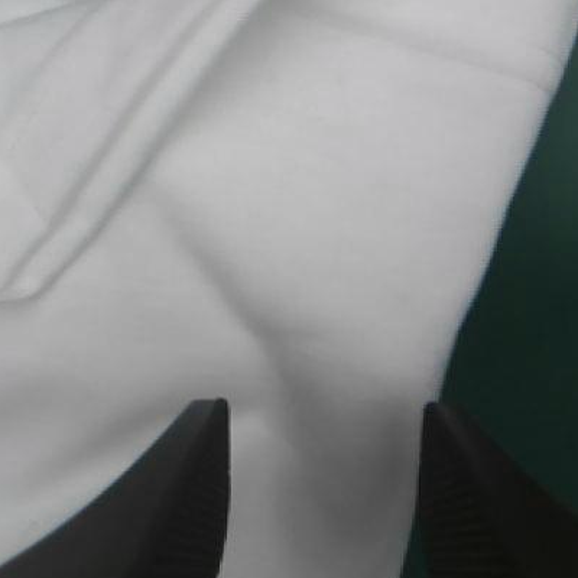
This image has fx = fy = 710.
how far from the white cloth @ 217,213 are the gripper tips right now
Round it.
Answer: approx 7 cm
